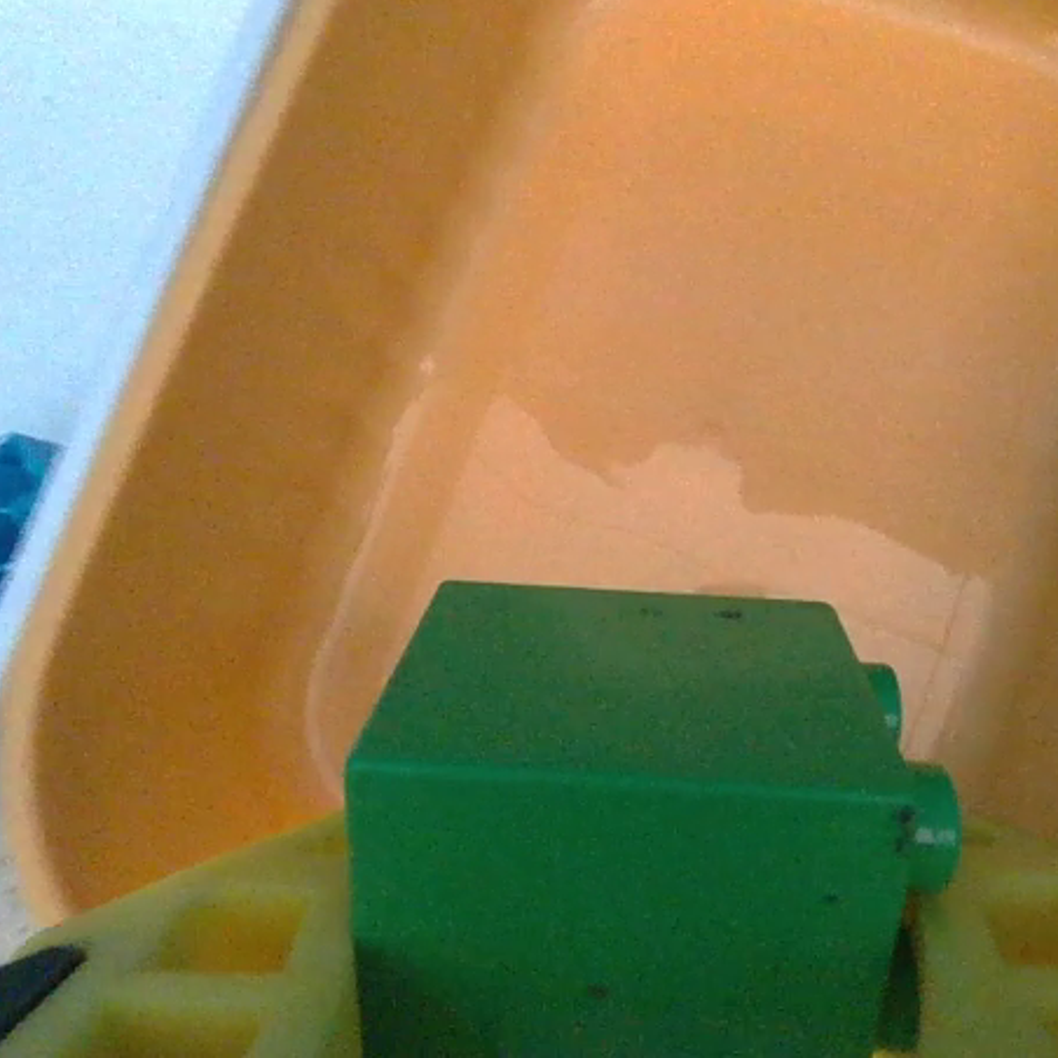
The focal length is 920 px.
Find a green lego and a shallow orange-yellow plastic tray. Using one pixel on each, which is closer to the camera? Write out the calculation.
Green lego: at (642, 825), depth ≈ 6.3 cm
Shallow orange-yellow plastic tray: at (897, 279), depth ≈ 19.5 cm
Compare the depths: 6.3 < 19.5
Closer: green lego
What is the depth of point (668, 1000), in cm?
6.9
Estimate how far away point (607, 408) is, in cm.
19.7
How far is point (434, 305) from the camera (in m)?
0.197
